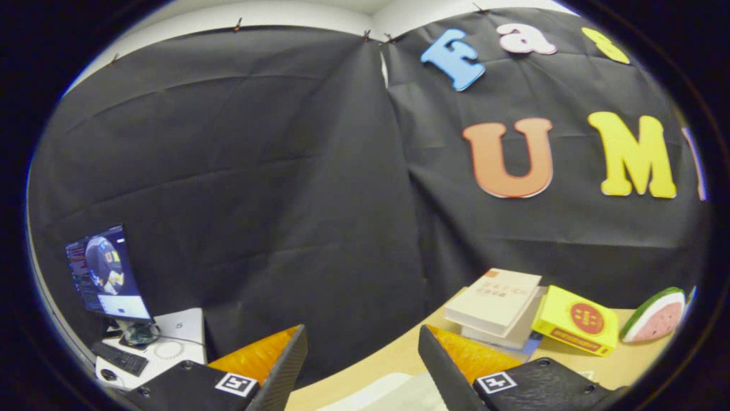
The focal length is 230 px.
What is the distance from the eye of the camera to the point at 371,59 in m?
0.951

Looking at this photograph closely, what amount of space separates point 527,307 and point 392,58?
1.343 m

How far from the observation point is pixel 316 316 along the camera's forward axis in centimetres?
83.2

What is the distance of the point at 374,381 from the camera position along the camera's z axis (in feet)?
1.111

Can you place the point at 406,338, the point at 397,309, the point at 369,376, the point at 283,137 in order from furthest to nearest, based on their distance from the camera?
the point at 397,309
the point at 283,137
the point at 406,338
the point at 369,376

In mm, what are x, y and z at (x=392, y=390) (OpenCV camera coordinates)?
(53, 409, 299)

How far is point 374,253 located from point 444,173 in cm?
48.3

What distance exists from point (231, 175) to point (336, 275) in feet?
1.931

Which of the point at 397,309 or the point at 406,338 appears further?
the point at 397,309

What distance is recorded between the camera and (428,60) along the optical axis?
2.815ft

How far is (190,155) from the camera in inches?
23.22

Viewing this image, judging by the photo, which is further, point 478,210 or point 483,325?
point 478,210

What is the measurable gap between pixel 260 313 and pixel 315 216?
51.0cm

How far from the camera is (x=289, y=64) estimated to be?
73.4cm

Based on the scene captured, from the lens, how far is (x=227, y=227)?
702 millimetres

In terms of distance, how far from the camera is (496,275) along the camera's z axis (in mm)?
580

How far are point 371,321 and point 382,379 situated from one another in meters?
0.609

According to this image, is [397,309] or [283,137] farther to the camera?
[397,309]

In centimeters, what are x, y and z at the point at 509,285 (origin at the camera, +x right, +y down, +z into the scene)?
(39.0, 23.8, 49.3)

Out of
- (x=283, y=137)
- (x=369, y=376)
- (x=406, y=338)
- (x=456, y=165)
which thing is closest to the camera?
(x=369, y=376)

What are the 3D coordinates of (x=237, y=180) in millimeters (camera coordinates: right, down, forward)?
(-437, -109, 700)

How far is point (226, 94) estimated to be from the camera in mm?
625

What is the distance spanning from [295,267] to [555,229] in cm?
95.5
